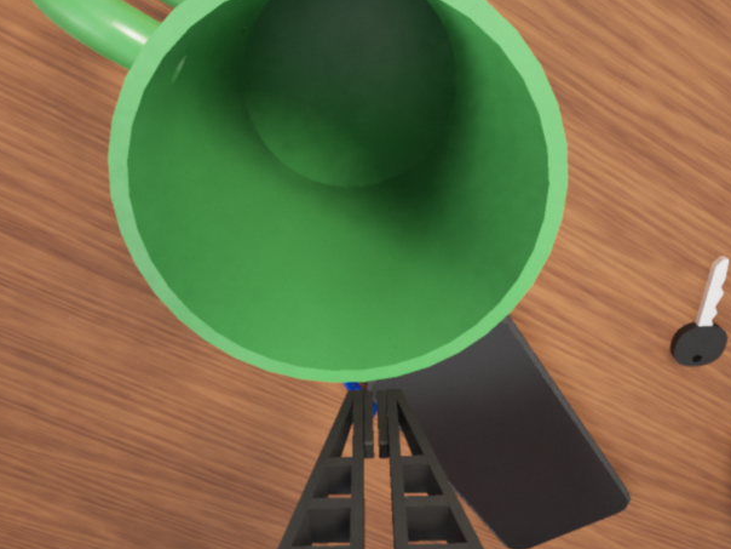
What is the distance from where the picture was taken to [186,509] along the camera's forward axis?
29.0cm

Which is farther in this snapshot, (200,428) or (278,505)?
(278,505)

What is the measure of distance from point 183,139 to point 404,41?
8.8 cm

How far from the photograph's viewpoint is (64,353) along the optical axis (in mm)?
240

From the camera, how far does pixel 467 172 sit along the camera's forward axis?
14.9 cm

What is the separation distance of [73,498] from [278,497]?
10.6 cm

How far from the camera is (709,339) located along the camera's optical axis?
0.234 meters

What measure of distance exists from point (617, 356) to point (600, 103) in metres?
0.112

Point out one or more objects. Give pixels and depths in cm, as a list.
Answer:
- phone (511,440): 25.6 cm
- mug (326,163): 19.5 cm
- key (703,332): 23.3 cm

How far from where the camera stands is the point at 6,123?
0.191 m

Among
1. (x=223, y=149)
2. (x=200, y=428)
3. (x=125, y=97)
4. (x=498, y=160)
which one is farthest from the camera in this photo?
(x=200, y=428)

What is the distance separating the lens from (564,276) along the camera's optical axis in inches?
8.79

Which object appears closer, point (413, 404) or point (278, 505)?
point (413, 404)

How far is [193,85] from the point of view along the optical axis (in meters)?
0.120

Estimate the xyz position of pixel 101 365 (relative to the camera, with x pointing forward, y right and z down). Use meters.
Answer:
(0.243, -0.116, 0.040)

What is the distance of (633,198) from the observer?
207 millimetres

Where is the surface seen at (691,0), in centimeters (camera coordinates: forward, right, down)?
(17.4, 10.2, -8.5)

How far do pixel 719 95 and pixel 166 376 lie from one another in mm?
240
